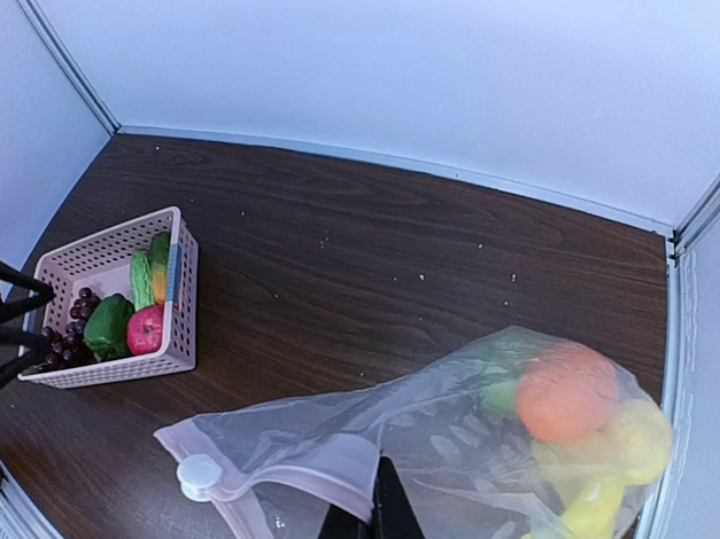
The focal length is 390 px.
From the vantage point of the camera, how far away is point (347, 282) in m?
0.478

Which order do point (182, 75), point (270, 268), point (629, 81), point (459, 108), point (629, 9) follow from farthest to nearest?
point (182, 75) > point (270, 268) > point (459, 108) > point (629, 81) > point (629, 9)

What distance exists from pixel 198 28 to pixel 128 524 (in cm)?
69.6

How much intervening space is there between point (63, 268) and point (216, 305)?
30.7 cm

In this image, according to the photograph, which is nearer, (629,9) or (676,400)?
(629,9)

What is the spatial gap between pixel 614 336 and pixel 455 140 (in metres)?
0.330

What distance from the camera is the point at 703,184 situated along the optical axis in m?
0.365

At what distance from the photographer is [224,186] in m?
0.594

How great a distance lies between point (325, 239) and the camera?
51.4 cm

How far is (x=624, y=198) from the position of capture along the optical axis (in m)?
0.456

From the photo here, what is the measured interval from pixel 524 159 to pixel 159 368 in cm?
54.4

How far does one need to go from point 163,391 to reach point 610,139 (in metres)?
0.647

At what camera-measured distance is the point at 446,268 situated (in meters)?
0.466

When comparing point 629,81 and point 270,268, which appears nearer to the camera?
point 629,81

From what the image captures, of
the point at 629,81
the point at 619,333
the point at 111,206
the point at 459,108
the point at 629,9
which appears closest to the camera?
the point at 629,9

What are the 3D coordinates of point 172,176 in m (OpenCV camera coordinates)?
(-0.337, -0.167, 0.634)

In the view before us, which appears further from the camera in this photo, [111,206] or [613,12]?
[111,206]

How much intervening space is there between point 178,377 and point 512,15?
0.575 metres

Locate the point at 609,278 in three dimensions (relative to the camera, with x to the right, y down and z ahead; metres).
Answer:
(0.315, 0.011, 0.425)

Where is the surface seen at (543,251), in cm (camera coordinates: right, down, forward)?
(23.3, -2.2, 45.7)

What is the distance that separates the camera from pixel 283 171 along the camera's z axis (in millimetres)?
587

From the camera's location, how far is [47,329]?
42.6 cm

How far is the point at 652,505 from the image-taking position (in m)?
0.294
